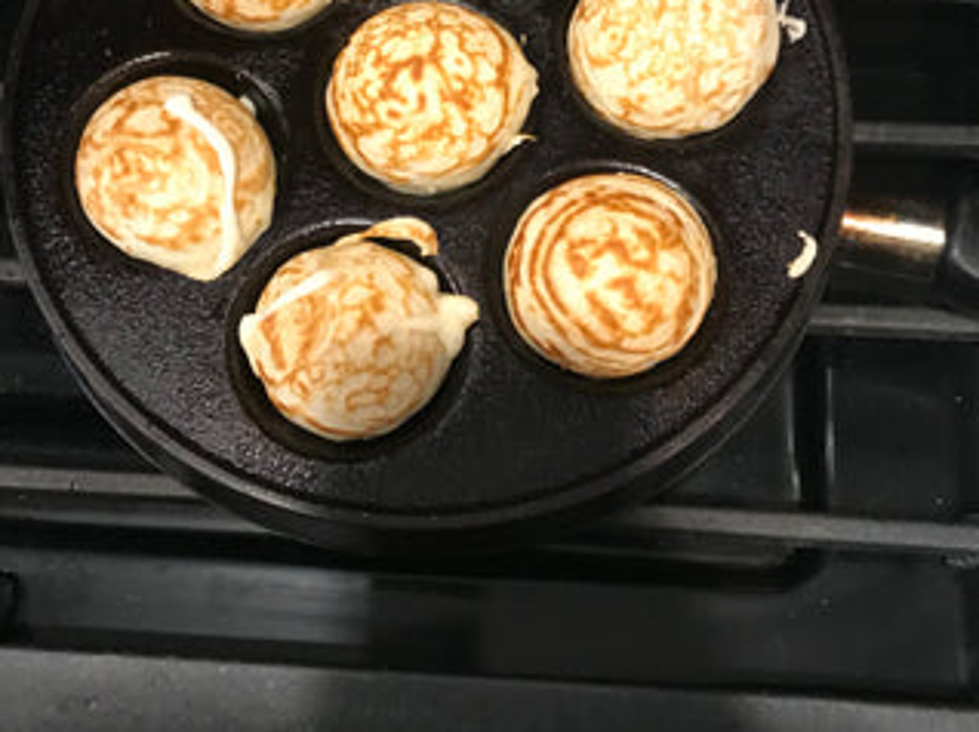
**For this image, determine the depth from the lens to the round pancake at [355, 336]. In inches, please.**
20

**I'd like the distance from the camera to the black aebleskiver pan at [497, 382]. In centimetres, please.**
52

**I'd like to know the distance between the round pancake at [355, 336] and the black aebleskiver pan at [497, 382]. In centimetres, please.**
4

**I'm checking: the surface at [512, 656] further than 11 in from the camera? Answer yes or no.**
yes

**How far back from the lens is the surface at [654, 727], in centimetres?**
49

